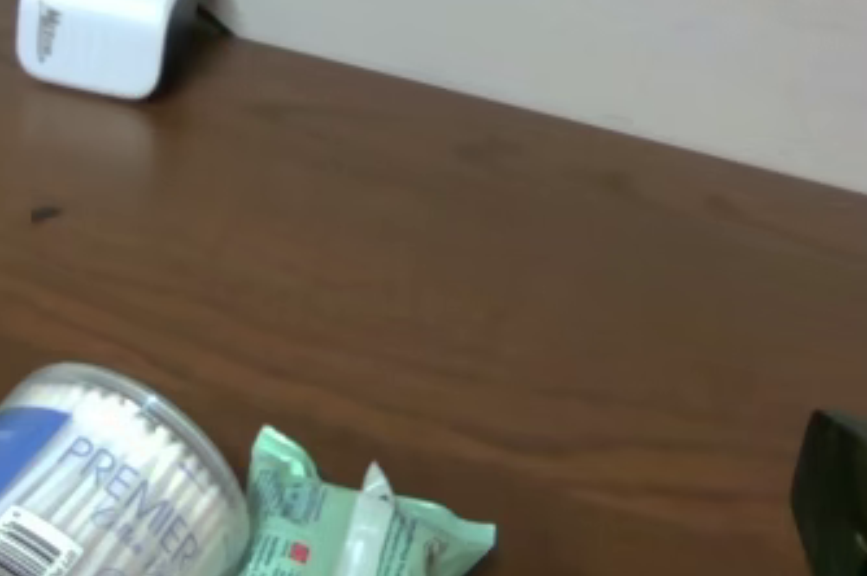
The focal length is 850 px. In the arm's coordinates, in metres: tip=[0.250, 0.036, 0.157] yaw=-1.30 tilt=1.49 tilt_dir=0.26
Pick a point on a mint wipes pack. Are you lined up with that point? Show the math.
Mint wipes pack: at (359, 553)
Where the gripper would land if it went straight down: below the image
Error right in the image ≈ 0.022 m
Error up in the image ≈ 0.093 m
Image right, in the arm's axes = (cos(yaw), sin(yaw)) = (cos(-1.30), sin(-1.30)) = (0.267, -0.964)
Image up, in the arm's axes = (-sin(yaw), cos(yaw)) = (0.964, 0.267)
Move = error right · image right + error up · image up = 0.022 · (0.267, -0.964) + 0.093 · (0.964, 0.267) = (0.096, 0.004) m
Goal = tip + move = (0.250, 0.036) + (0.096, 0.004) = (0.346, 0.040) m
Length of the move = √(0.096² + 0.004²) = 0.096 m
Lined up (within 0.02 m)? 0.096 ≥ 0.02, so no
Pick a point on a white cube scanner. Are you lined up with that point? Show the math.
White cube scanner: at (107, 6)
Where the gripper would land if it went straight down: below the image
Error right in the image ≈ -0.133 m
Error up in the image ≈ 0.410 m
Image right, in the arm's axes = (cos(yaw), sin(yaw)) = (cos(-1.30), sin(-1.30)) = (0.267, -0.964)
Image up, in the arm's axes = (-sin(yaw), cos(yaw)) = (0.964, 0.267)
Move = error right · image right + error up · image up = -0.133 · (0.267, -0.964) + 0.410 · (0.964, 0.267) = (0.360, 0.238) m
Goal = tip + move = (0.250, 0.036) + (0.360, 0.238) = (0.610, 0.274) m
Length of the move = √(0.360² + 0.238²) = 0.432 m
Lined up (within 0.02 m)? 0.432 ≥ 0.02, so no
